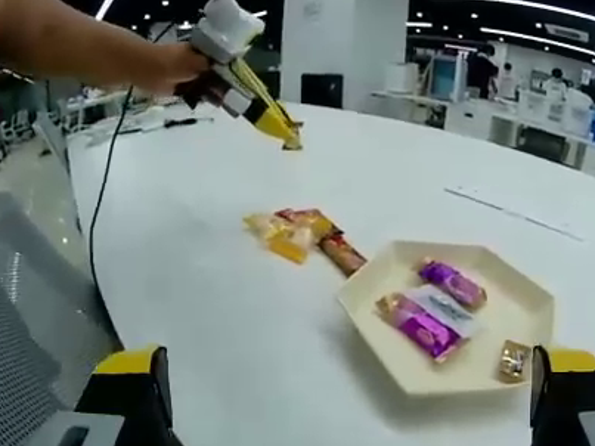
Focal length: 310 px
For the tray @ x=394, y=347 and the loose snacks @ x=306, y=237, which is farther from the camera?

The loose snacks

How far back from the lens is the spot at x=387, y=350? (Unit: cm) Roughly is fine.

24 cm

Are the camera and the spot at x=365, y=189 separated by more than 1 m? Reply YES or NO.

NO

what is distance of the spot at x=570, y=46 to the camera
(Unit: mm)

3470 mm

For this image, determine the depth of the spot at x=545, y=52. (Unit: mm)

4104 mm

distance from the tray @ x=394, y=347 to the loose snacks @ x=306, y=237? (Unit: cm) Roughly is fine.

18 cm

